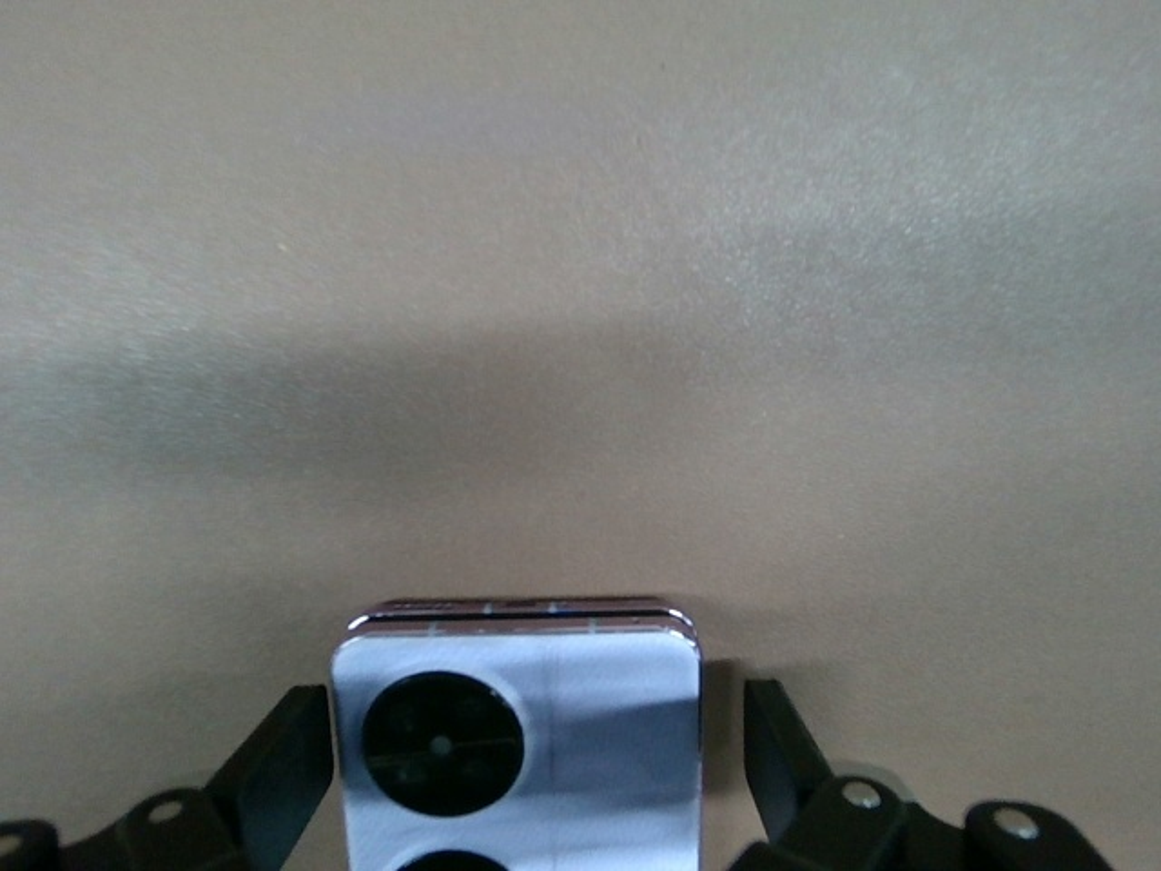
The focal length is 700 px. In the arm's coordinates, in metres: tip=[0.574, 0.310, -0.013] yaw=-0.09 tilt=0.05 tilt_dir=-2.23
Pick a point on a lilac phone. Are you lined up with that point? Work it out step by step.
Lilac phone: pixel (517, 735)
Where the gripper would land: (538, 693)
Offset right in the image ≈ -0.003 m
Offset up in the image ≈ 0.006 m (as if seen from straight overhead; perspective puts the point's pixel below the landing spot)
Image right, in the arm's axes = (cos(yaw), sin(yaw)) = (cos(-0.09), sin(-0.09)) = (0.996, -0.090)
Image up, in the arm's axes = (-sin(yaw), cos(yaw)) = (0.090, 0.996)
Move = offset right · image right + offset up · image up = -0.003 · (0.996, -0.090) + 0.006 · (0.090, 0.996) = (-0.002, 0.006) m
New position = tip + move = (0.574, 0.310) + (-0.002, 0.006) = (0.572, 0.316) m
Distance to move = √((-0.002)² + 0.006²) = 0.006 m
Lined up (within 0.02 m)? 0.006 < 0.02, so yes
